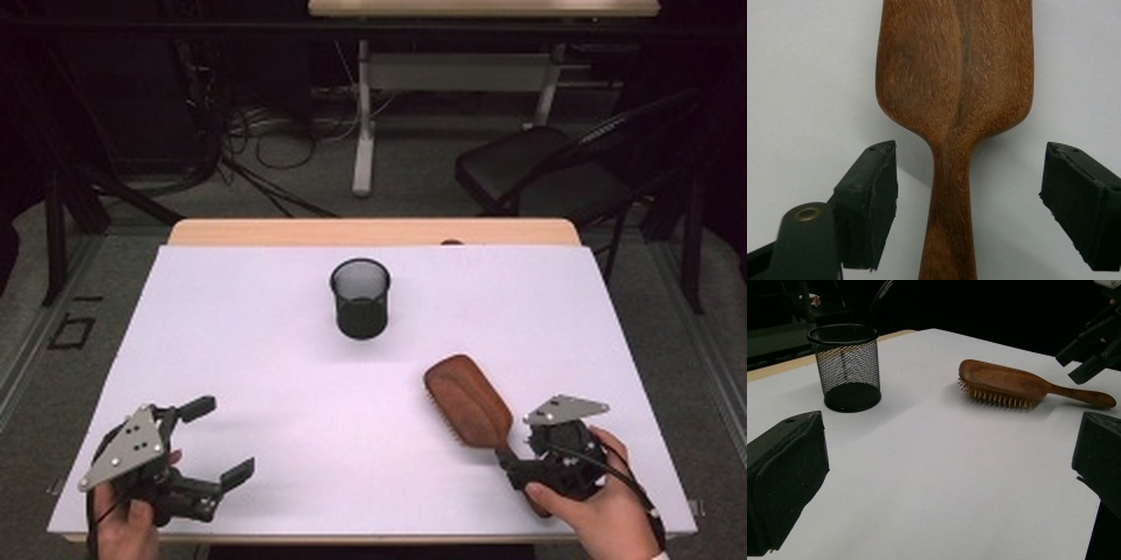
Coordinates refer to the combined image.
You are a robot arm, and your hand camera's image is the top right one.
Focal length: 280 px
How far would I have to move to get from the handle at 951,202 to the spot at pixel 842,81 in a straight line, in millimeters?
Close to 105 millimeters.
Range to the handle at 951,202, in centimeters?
The handle at 951,202 sits about 12.3 centimeters away.
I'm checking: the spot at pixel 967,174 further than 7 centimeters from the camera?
Yep.
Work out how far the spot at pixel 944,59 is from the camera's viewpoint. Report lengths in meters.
Looks like 0.133 meters.
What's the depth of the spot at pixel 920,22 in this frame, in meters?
0.139 meters.
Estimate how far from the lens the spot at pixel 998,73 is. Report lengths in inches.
The spot at pixel 998,73 sits about 5.2 inches away.
